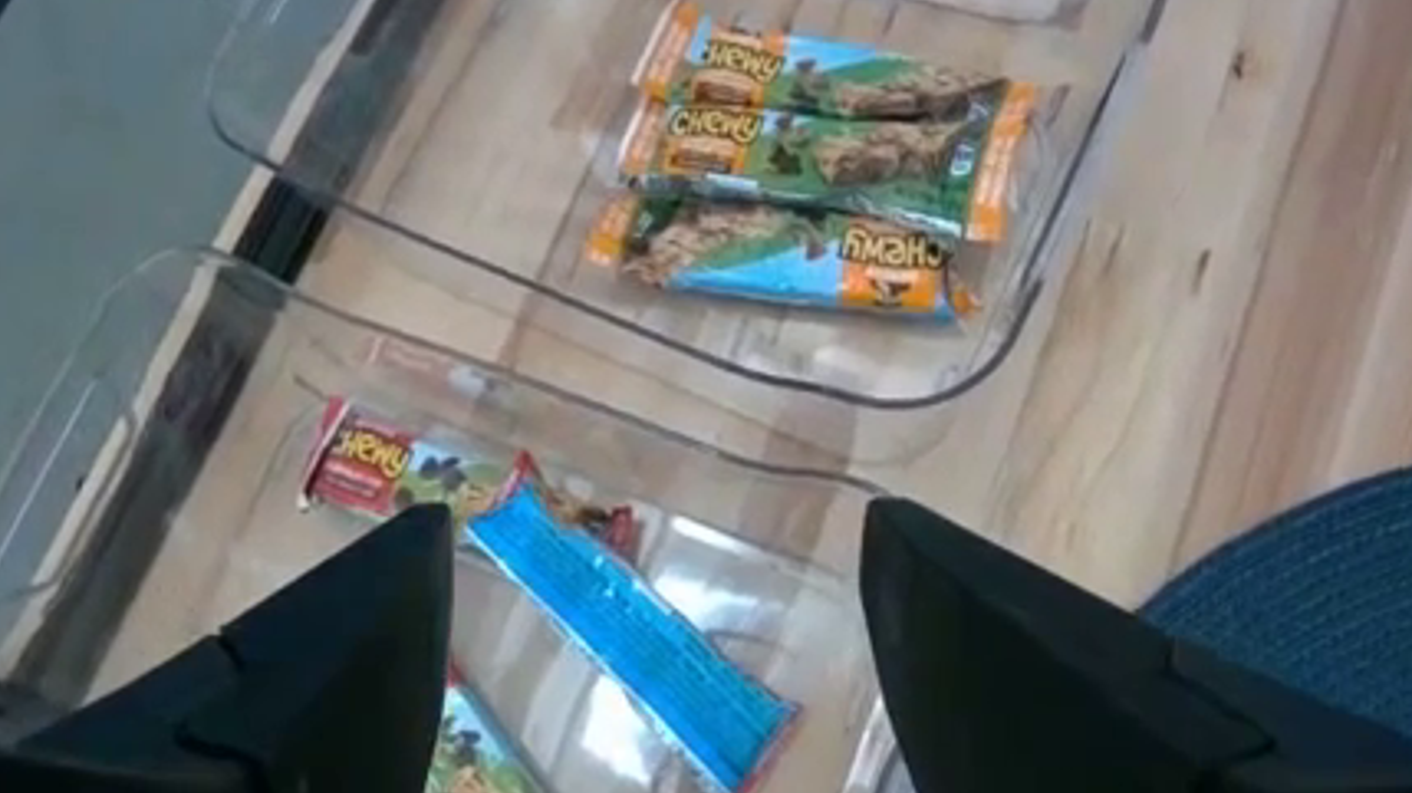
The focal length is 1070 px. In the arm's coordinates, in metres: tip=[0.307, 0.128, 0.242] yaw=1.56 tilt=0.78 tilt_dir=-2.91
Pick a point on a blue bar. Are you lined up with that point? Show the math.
Blue bar: pixel (643, 636)
Where the gripper would land, going straight down: (785, 732)
Offset right in the picture ≈ -0.038 m
Offset up in the picture ≈ 0.028 m
Picture right, in the arm's axes = (cos(yaw), sin(yaw)) = (cos(1.56), sin(1.56)) = (0.011, 1.000)
Picture up, in the arm's axes = (-sin(yaw), cos(yaw)) = (-1.000, 0.011)
Move = offset right × picture right + offset up × picture up = -0.038 × (0.011, 1.000) + 0.028 × (-1.000, 0.011) = (-0.028, -0.038) m
Goal = tip + move = (0.307, 0.128) + (-0.028, -0.038) = (0.279, 0.090) m
Length of the move = √((-0.028)² + (-0.038)²) = 0.047 m
Lined up (within 0.02 m)? 0.047 ≥ 0.02, so no
